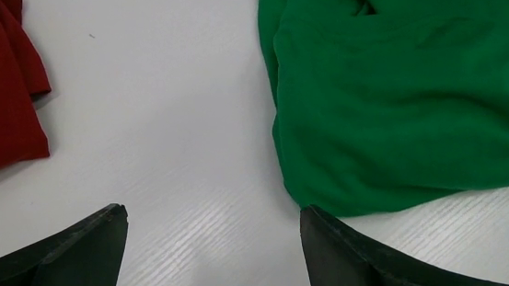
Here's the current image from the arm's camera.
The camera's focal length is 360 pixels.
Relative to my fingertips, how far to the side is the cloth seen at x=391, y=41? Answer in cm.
Right: 14.4cm.
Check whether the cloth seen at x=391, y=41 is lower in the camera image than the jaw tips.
No.
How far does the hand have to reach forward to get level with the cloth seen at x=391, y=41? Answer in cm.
~19.1cm.
